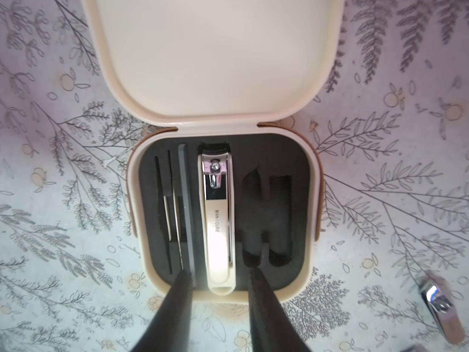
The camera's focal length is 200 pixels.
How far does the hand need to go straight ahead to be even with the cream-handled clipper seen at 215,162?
about 3.9 cm
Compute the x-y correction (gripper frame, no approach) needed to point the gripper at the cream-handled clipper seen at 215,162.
left 0.3 cm, then up 4.1 cm
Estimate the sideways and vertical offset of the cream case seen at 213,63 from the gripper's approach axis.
left 0.3 cm, then up 8.7 cm
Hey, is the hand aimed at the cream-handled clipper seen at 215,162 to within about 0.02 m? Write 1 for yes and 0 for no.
0
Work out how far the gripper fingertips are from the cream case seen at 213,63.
about 9.4 cm
